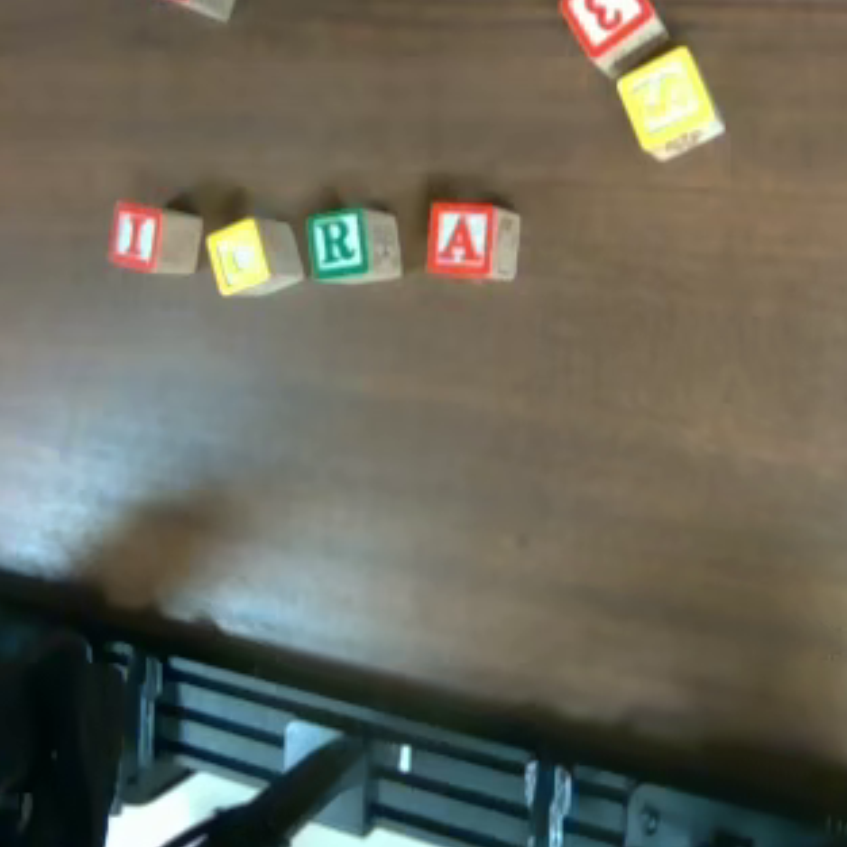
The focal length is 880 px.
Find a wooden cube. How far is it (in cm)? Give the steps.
Location: (255, 258)
Edge pixels: (245, 219), (263, 293)
Span in the image = sqrt((263 - 245)**2 + (293 - 219)**2) = 76 px
Physical span ~ 3.6 cm
Distance from the camera = focal length * physical span / span in the image = 880 * 3.6 / 76 = 41.7 cm
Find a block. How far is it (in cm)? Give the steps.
Location: (664, 96)
Edge pixels: (650, 64), (689, 150)
Span in the image = sqrt((689 - 650)**2 + (150 - 64)**2) = 94 px
Physical span ~ 3.7 cm
Distance from the camera = focal length * physical span / span in the image = 880 * 3.7 / 94 = 34.6 cm
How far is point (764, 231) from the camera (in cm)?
36.3
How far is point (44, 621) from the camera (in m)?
0.505
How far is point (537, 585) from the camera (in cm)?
40.8
